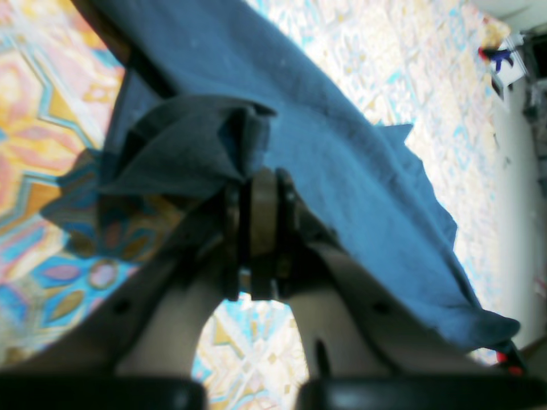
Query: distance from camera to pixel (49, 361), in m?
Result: 0.048
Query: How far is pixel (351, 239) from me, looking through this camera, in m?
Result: 0.334
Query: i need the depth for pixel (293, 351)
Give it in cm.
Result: 26.6
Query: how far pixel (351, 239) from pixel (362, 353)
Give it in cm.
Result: 28.4
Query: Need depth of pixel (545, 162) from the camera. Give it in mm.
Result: 1204
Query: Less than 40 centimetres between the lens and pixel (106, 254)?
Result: Yep
